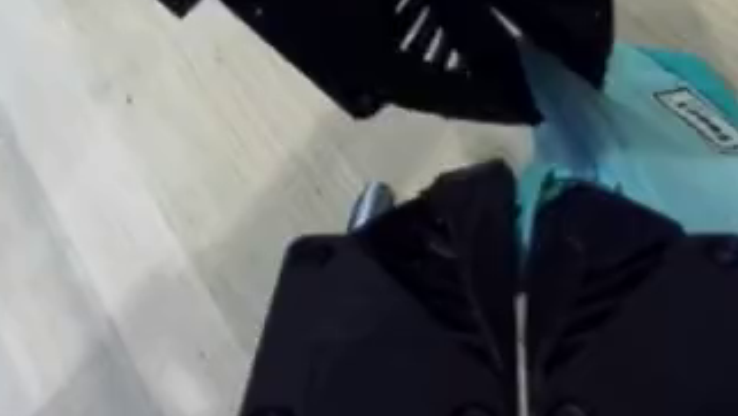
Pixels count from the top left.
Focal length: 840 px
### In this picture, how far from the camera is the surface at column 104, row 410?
Roughly 39.9 centimetres.

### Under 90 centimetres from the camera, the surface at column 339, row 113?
Yes.

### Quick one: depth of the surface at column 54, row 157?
Roughly 46.5 centimetres.

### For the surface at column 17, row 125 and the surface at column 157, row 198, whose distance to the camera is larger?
The surface at column 17, row 125.

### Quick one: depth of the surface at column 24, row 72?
Roughly 49.9 centimetres.

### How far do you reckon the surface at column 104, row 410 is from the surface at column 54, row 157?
Roughly 13.9 centimetres.

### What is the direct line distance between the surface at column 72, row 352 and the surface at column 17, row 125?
Roughly 14.1 centimetres.

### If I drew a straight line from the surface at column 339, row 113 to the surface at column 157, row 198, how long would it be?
Roughly 10.0 centimetres.

